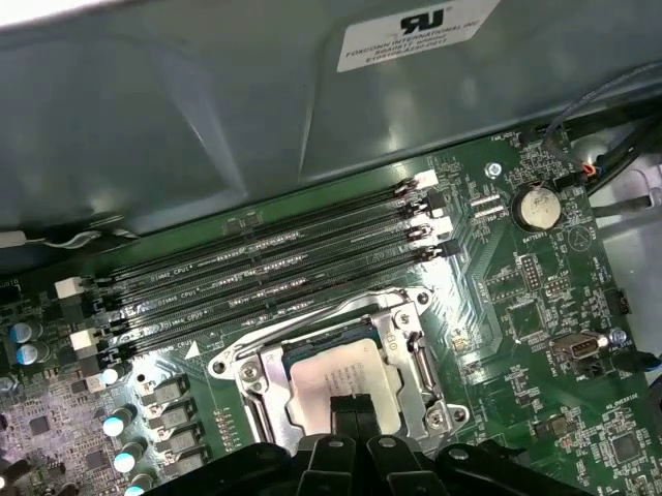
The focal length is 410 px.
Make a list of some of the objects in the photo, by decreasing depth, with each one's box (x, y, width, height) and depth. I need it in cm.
1. black cable: [593, 195, 60, 23], 21.7 cm
2. black cable: [586, 116, 76, 79], 20.9 cm
3. silver screw: [609, 328, 19, 17], 19.5 cm
4. silver screw: [485, 162, 18, 18], 19.3 cm
5. silver screw: [426, 409, 19, 20], 17.9 cm
6. silver screw: [395, 311, 16, 17], 17.9 cm
7. metal CPU socket: [208, 287, 261, 166], 17.2 cm
8. silver screw: [240, 363, 19, 18], 17.2 cm
9. black cable: [543, 61, 119, 106], 16.6 cm
10. green motherboard: [0, 131, 662, 365], 16.2 cm
11. cylindrical capacitor: [100, 363, 30, 23], 16.2 cm
12. cylindrical capacitor: [102, 407, 31, 30], 16.1 cm
13. cylindrical capacitor: [114, 441, 30, 32], 16.0 cm
14. cylindrical capacitor: [16, 342, 34, 24], 15.9 cm
15. cylindrical capacitor: [9, 320, 34, 24], 15.9 cm
16. silver screw: [449, 448, 20, 13], 10.4 cm

